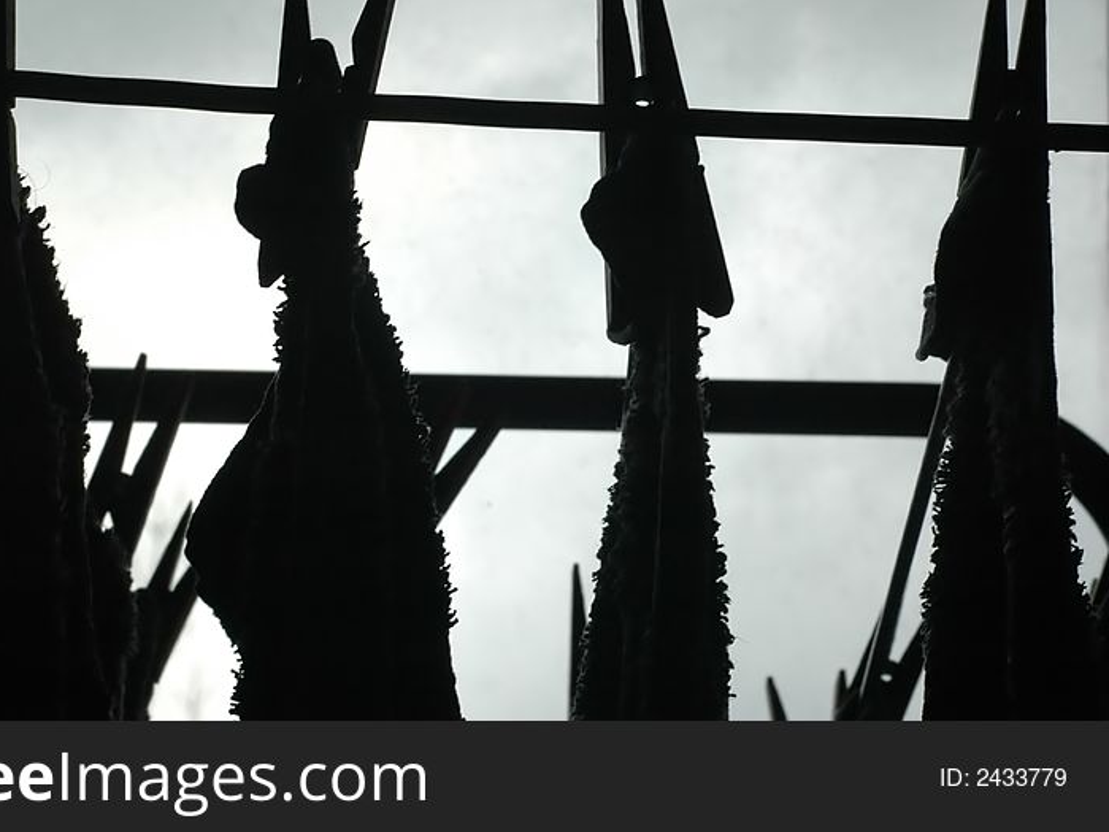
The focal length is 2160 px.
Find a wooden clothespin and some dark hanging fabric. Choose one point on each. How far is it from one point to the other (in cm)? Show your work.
Wooden clothespin: pixel (648, 157), depth ~ 38.3 cm
Dark hanging fabric: pixel (326, 466), depth ~ 36.2 cm
Offset across the image ~ 7.7 cm
Depth offset = 38.3 - 36.2 = 2.1 cm
Distance = sqrt(offset across the image**2 + depth offset**2) = sqrt(7.7**2 + 2.1**2) = 8.0 cm
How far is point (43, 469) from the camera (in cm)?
35.9
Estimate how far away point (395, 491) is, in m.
0.36
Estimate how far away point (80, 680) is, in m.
0.36
